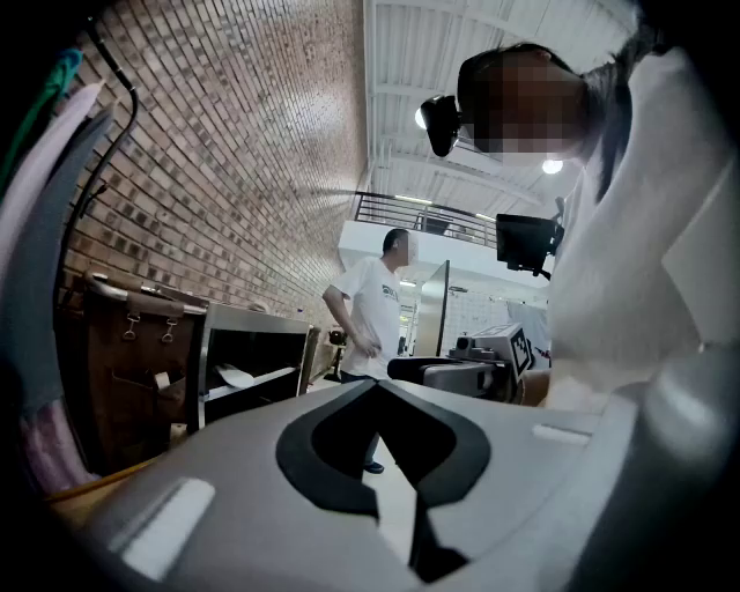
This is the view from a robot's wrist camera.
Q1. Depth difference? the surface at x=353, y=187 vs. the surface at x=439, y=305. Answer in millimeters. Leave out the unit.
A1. 1922

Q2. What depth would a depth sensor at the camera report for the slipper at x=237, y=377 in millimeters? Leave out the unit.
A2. 567

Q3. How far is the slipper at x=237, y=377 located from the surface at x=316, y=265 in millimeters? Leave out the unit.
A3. 1985

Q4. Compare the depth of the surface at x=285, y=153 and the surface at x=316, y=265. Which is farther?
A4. surface at x=316, y=265

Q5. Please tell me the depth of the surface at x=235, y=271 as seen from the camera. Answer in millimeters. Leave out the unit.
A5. 971

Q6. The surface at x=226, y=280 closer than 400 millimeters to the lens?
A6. nope

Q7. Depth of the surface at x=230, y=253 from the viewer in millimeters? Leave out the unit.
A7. 904

